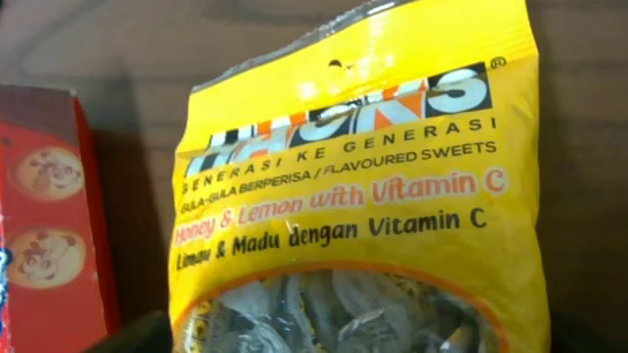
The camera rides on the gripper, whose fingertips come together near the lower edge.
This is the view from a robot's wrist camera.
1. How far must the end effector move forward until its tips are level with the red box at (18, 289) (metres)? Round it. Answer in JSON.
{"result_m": 0.03}
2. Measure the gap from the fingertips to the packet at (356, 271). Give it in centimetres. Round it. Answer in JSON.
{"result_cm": 2}
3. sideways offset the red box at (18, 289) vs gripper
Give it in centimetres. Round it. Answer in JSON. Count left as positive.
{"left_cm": 10}
